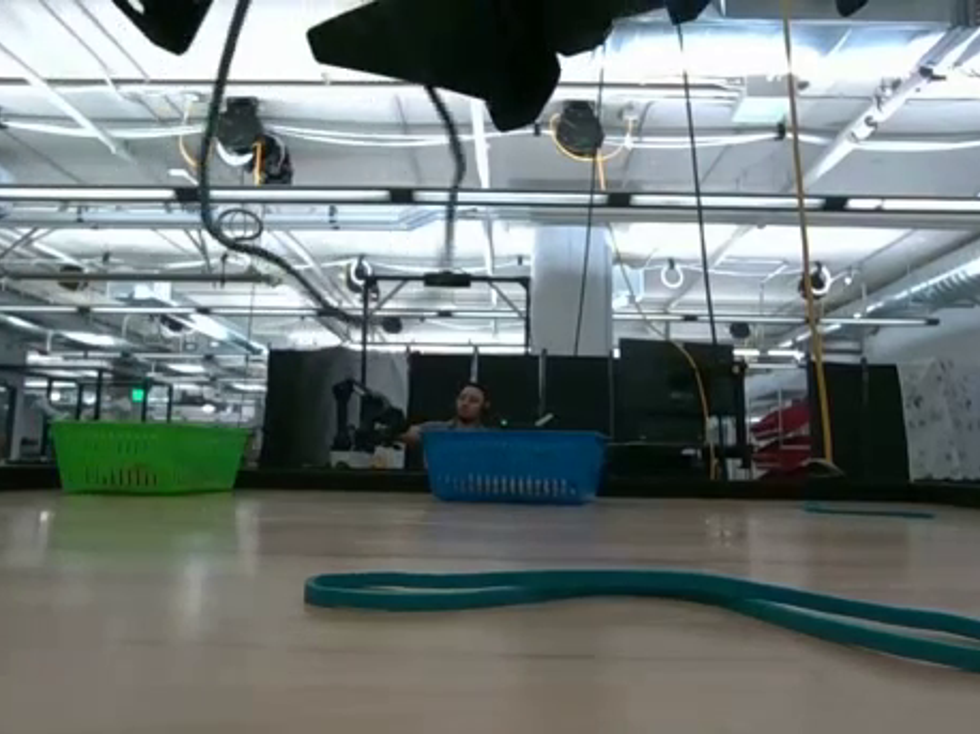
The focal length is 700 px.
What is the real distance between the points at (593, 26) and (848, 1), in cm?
10.7
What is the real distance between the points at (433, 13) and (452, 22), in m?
0.008
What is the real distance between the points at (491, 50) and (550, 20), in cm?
2.5
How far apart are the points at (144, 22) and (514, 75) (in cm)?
15.9
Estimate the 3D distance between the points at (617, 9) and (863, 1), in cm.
10.4
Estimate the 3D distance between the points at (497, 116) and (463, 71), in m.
0.053
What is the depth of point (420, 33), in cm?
26.1
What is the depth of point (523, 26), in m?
0.276
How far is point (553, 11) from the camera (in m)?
0.253
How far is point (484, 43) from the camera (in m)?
0.269
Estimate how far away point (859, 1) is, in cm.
26.9
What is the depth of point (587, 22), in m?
0.252
